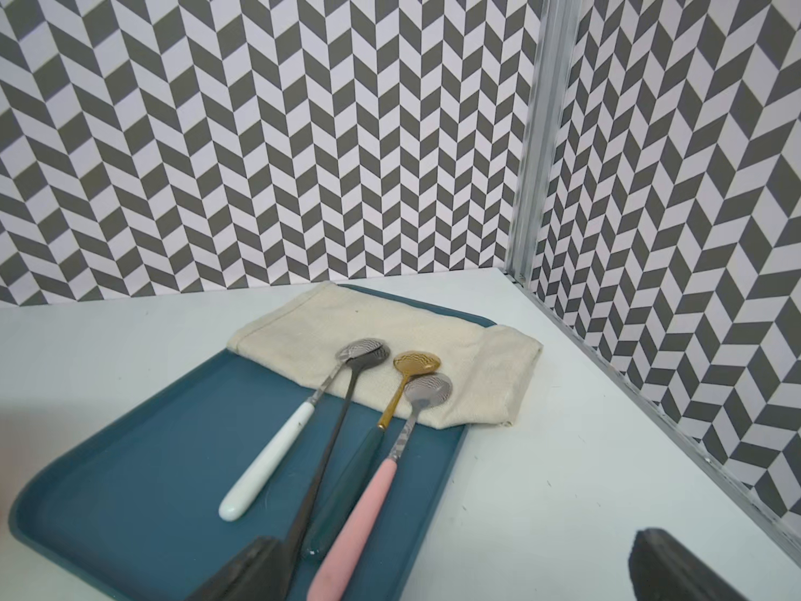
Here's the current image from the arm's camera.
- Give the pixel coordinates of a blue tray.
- [144, 476]
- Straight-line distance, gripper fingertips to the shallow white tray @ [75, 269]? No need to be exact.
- can't see any shallow white tray
